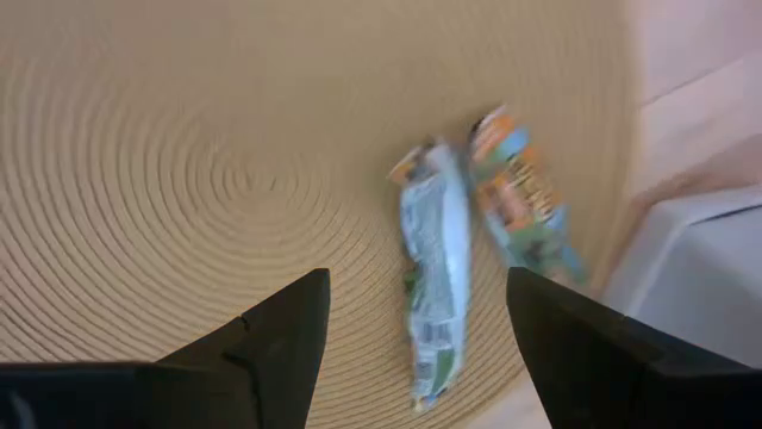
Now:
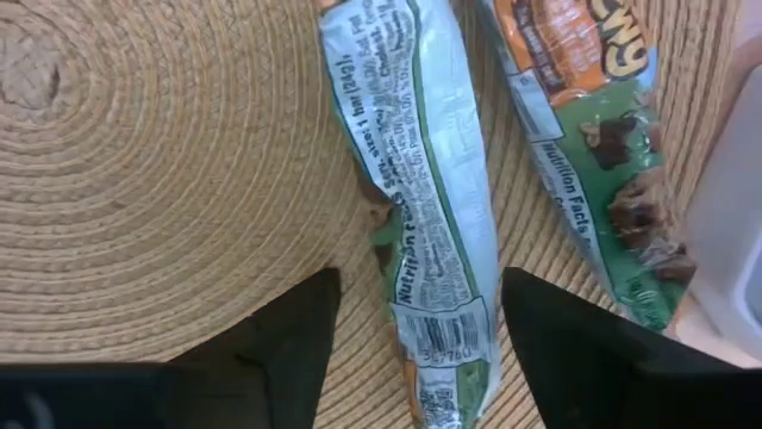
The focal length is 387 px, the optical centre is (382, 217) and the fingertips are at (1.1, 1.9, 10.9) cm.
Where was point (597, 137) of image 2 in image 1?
[528, 247]
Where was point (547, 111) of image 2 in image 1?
[503, 231]
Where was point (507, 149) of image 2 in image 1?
[483, 247]
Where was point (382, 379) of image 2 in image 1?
[394, 355]
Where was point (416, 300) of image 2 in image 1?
[421, 312]
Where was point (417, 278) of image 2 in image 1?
[424, 301]
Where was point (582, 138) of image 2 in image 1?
[521, 246]
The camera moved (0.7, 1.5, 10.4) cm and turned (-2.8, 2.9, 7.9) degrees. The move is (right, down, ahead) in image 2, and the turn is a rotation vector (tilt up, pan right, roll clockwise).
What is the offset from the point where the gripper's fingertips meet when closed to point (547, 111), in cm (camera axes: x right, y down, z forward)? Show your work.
Match in image 1: (503, 231)
Lens distortion: small
Corrected for the turn = (503, 231) rotated by (2.8, -2.9, -7.9) degrees = (481, 197)
Parallax in y = 197 − 111 = 86 px
Pixels from centre = 197 − 217 = -20 px
Depth = (focal length × move down − pixels from centre × move ahead) ÷ parallax = (387 × 1.5 − (-20) × 10.4) ÷ 86 = (580.5 − (-208)) ÷ 86 = 788.5 ÷ 86 = 9.2 cm
Right of the camera = (x − centre x) × depth ÷ focal length = (547 − 382) × 9.2 ÷ 387 = 3.9 cm
Down from the camera = (y − centre y) × depth ÷ focal length = (111 − 217) × 9.2 ÷ 387 = -2.5 cm
From the fingertips = (right, down, depth) − fingertips = (3.9, -2.5, 9.2) − (1.1, 1.9, 10.9) = (2.8, -4.4, -1.7) cm
If I closed now, would that point be between the fingertips? no
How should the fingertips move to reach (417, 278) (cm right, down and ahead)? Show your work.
Match in image 1: (424, 301)
Lens distortion: small
Corrected for the turn = (424, 301) rotated by (2.8, -2.9, -7.9) degrees = (414, 276)
Parallax in x = 414 − 417 = -3 px, too small to triangulate
Estimated depth ≈ 8.8 cm
Right of the camera = (x − centre x) × depth ÷ focal length = (417 − 382) × 8.8 ÷ 387 = 0.8 cm
Down from the camera = (y − centre y) × depth ÷ focal length = (278 − 217) × 8.8 ÷ 387 = 1.4 cm
From the fingertips = (right, down, depth) − fingertips = (0.8, 1.4, 8.8) − (1.1, 1.9, 10.9) = (-0.3, -0.5, -2.1) cm
If I closed now, would that point be between the fingertips? maybe
